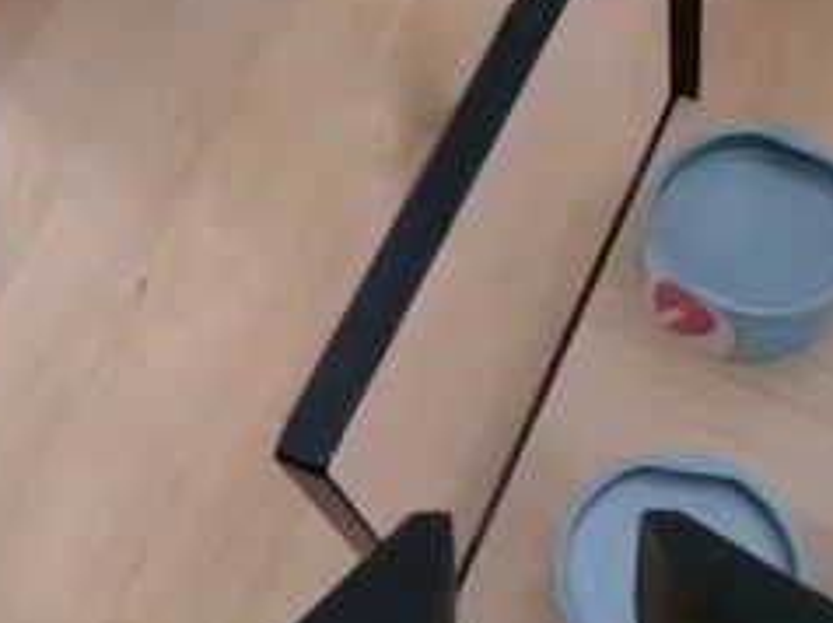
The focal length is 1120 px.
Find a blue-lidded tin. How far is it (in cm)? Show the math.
Pixel: (761, 218)
Opposite edges: (728, 359), (784, 135)
Apparent size = √((784 - 728)² + (359 - 135)²) = 231 px
Real size ≈ 6.9 cm
Distance from the camera = focal length × real size / apparent size = 1120 × 6.9 / 231 = 33.5 cm
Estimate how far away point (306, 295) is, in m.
0.40
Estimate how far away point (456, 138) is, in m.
0.22
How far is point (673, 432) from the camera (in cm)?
33.4
